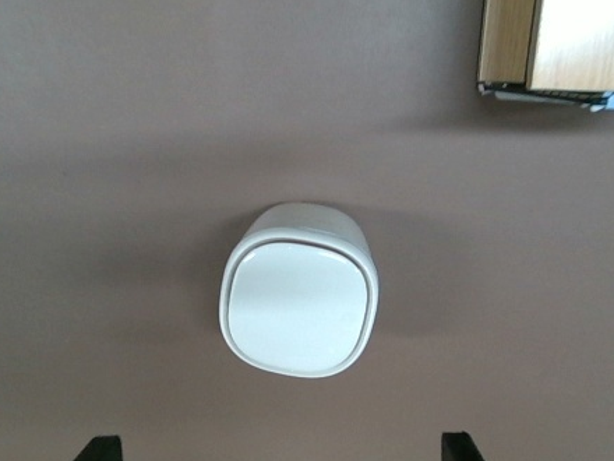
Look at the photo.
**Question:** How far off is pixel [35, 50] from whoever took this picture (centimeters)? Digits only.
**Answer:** 54.1

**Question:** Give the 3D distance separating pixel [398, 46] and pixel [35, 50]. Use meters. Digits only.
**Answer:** 0.358

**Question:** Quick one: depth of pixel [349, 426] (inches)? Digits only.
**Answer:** 25.3

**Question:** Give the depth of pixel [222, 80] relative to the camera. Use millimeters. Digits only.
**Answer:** 538

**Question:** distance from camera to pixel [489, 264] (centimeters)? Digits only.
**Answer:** 57.4

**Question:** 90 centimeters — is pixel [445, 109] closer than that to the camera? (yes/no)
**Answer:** Yes.

